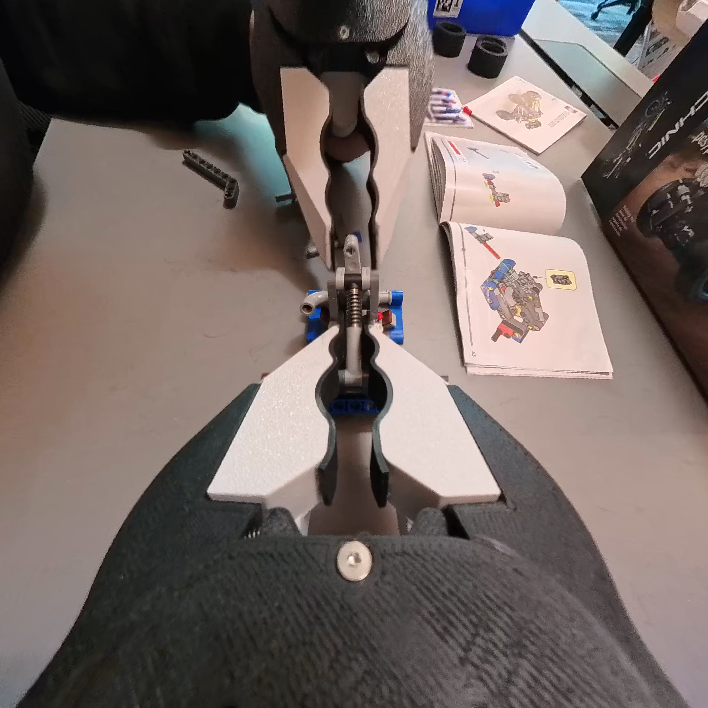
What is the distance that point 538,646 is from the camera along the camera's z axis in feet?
0.14

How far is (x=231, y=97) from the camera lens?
0.785ft

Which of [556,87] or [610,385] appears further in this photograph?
[556,87]

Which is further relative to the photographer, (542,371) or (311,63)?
(542,371)

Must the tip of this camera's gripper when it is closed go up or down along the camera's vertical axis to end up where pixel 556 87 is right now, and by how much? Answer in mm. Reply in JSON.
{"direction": "up", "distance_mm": 344}

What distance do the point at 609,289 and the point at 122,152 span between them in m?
0.40

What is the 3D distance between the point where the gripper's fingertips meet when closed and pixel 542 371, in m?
0.13

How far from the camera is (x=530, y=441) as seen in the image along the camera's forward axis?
0.568 feet

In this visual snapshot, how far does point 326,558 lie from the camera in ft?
0.16

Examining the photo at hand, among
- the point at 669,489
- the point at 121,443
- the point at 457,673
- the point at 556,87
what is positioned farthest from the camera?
the point at 556,87

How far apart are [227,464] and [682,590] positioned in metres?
0.23

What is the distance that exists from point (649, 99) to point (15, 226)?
1.522 feet

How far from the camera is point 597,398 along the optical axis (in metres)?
0.19

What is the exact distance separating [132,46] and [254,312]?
8.71 inches

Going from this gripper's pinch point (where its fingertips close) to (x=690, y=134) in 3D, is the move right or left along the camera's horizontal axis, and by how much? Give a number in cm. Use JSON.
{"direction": "right", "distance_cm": 23.5}

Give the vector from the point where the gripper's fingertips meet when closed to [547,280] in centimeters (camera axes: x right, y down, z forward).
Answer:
(14.1, -3.9, 6.3)

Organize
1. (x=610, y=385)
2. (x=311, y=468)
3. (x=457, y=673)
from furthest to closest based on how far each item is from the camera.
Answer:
(x=610, y=385)
(x=311, y=468)
(x=457, y=673)

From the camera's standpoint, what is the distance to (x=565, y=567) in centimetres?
5.2

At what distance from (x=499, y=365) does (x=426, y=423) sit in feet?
0.44

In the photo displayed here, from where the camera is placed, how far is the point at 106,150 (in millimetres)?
233

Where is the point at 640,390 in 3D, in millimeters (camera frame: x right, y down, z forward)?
(191, 24, 198)

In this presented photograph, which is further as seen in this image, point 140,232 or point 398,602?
point 140,232

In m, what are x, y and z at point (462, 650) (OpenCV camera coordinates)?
(0.015, 0.041, 0.041)

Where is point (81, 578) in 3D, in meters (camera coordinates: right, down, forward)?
(-0.111, 0.091, 0.121)

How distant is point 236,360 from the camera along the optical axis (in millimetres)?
171

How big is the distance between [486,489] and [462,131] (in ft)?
1.25

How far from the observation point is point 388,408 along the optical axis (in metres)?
0.09
